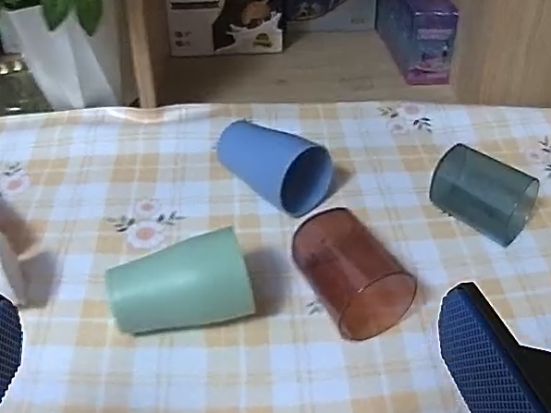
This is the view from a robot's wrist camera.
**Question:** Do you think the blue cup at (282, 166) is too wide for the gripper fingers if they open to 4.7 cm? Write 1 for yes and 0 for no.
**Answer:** 1

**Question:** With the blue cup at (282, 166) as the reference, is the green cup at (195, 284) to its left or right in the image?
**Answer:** Left.

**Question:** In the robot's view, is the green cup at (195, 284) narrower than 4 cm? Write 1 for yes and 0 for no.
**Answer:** 0

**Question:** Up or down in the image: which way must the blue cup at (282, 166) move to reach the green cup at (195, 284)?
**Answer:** Down.

